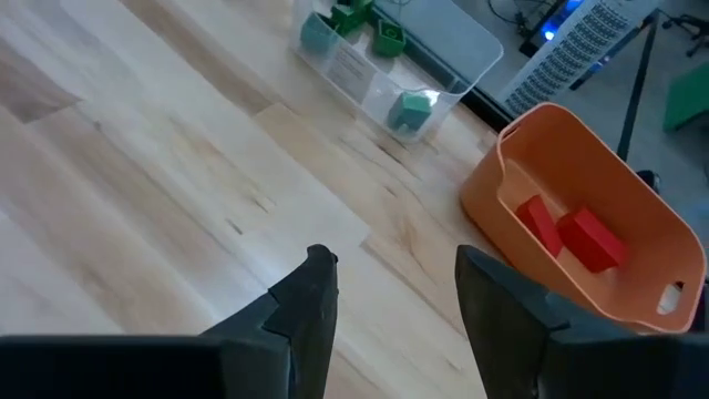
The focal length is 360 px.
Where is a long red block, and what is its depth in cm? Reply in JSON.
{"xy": [533, 214], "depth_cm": 35.7}
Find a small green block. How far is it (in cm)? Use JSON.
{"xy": [318, 37], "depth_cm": 34.9}
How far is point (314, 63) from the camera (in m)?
0.38
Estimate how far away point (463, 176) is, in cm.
38.3
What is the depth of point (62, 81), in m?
0.28
